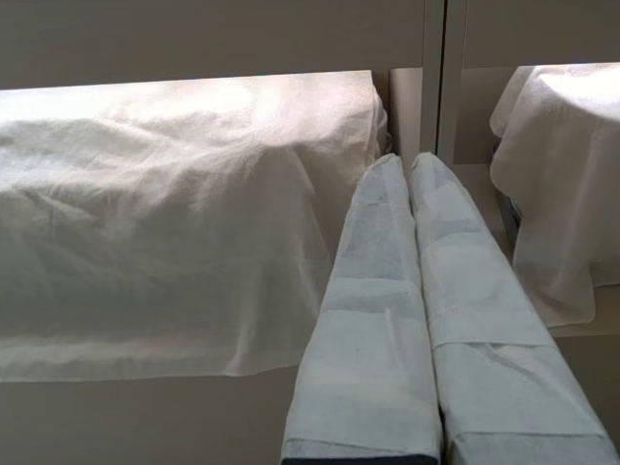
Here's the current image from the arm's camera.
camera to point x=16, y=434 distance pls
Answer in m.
0.939 m

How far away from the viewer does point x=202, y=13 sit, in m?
0.474 m

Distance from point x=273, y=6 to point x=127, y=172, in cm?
36.6 cm

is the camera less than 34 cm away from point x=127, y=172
no

